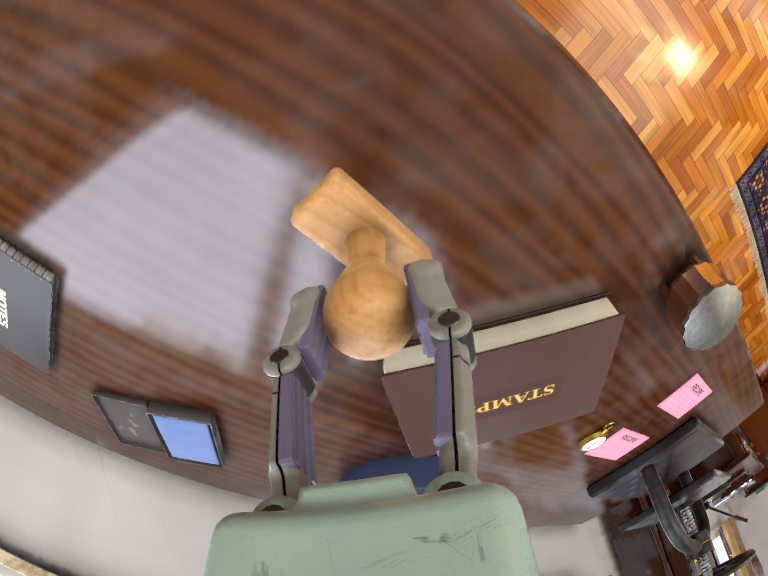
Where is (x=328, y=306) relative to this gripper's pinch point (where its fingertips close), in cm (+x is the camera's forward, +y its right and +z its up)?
(-0.7, -1.3, 0.3)

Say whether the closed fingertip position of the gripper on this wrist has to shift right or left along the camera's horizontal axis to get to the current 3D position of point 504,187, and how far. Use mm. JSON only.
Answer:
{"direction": "right", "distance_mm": 79}

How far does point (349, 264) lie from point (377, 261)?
0.011 m

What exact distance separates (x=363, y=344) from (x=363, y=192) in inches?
2.72

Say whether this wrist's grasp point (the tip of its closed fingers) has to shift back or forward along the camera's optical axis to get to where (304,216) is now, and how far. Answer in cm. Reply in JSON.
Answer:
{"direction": "forward", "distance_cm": 2.5}

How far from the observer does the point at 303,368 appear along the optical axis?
10.8cm

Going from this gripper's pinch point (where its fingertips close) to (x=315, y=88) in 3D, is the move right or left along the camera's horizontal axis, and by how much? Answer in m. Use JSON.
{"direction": "left", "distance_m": 0.030}

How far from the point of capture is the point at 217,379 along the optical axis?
1.033 ft

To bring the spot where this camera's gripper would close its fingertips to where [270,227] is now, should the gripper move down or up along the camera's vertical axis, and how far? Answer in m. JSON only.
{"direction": "up", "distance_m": 0.046}

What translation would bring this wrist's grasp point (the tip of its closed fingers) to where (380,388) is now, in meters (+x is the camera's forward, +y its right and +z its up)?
(0.207, 0.002, -0.081)

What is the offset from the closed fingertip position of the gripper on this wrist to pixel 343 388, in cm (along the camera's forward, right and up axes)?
(20.3, -3.1, -8.0)

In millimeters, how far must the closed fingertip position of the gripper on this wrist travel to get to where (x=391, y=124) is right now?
117

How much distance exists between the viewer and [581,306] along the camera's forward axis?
0.283 meters

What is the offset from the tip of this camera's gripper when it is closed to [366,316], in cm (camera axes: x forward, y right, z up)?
(-1.4, 0.0, 0.1)

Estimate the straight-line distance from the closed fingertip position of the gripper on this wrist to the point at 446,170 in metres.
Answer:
0.121

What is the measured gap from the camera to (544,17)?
767mm

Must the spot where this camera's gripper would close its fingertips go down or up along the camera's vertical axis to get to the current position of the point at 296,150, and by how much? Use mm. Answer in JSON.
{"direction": "up", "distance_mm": 85}

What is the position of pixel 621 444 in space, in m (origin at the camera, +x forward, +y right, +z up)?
(0.504, 0.384, -0.253)

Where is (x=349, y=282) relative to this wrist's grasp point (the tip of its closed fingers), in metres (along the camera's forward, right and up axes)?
(-0.008, -0.006, 0.011)
